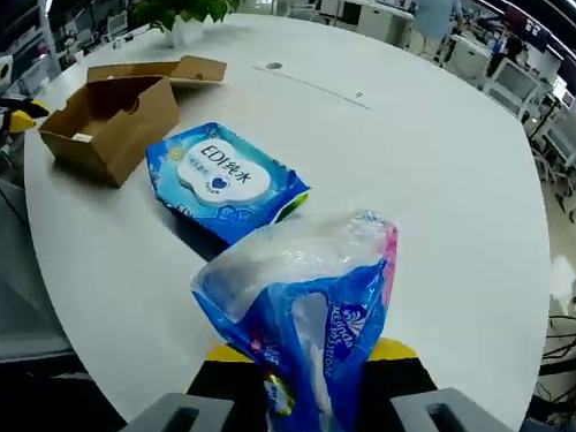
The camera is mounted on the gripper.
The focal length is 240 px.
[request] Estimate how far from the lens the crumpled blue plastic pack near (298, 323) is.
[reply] 7.1 cm
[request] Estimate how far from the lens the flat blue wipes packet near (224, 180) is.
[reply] 23.2 cm
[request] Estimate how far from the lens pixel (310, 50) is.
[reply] 56.5 cm
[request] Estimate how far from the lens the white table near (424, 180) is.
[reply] 30.6 cm
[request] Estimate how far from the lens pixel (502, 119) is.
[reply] 50.1 cm
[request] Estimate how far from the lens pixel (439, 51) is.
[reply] 180.7 cm
